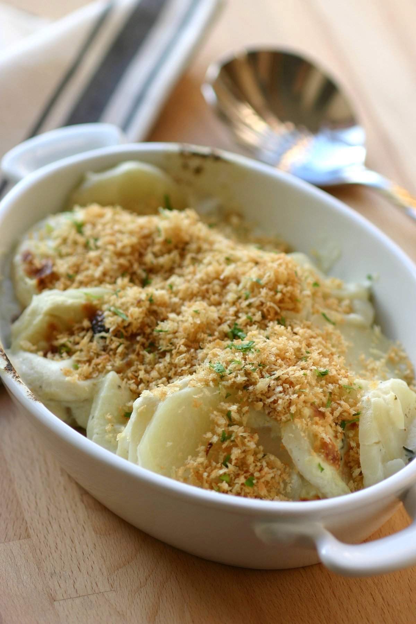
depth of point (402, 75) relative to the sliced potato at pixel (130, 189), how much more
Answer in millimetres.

120

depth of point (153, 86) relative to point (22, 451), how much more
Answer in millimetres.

121

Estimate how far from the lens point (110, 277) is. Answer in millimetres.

378

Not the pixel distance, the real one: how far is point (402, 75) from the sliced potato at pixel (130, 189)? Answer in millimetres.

208

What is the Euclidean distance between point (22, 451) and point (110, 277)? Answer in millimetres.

78

